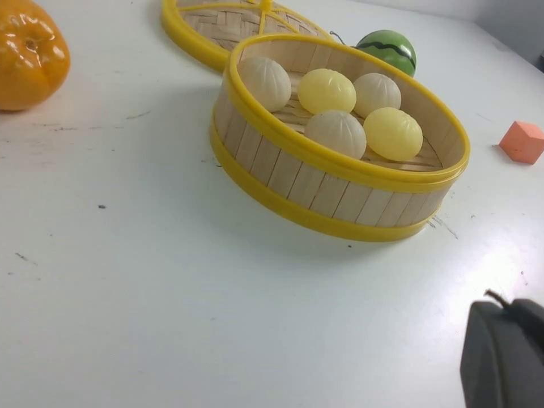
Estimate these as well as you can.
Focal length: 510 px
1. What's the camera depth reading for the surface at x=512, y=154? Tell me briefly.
Close to 60.3 centimetres.
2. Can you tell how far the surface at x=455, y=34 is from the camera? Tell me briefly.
Somewhere near 97.0 centimetres.
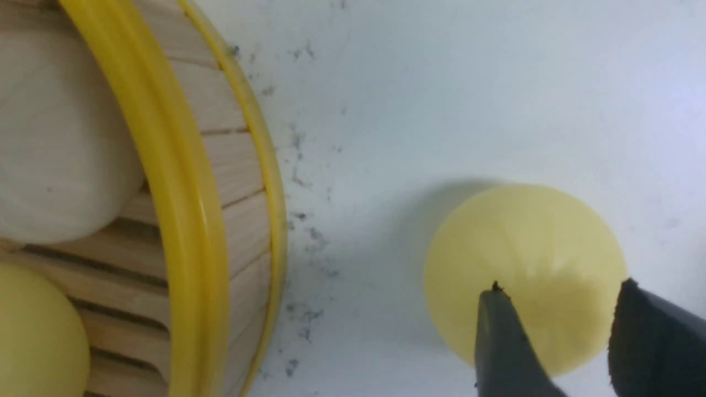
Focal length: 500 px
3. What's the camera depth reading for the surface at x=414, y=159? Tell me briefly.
Close to 16.0 centimetres.
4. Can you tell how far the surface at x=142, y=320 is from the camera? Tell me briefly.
Somewhere near 15.5 centimetres.
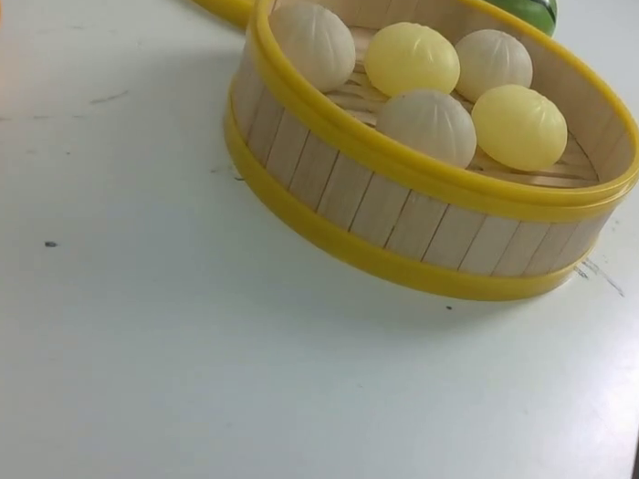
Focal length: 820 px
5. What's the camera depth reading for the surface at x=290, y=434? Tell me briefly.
Close to 30.1 centimetres.
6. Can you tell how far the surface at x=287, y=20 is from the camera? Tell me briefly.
Somewhere near 42.2 centimetres.
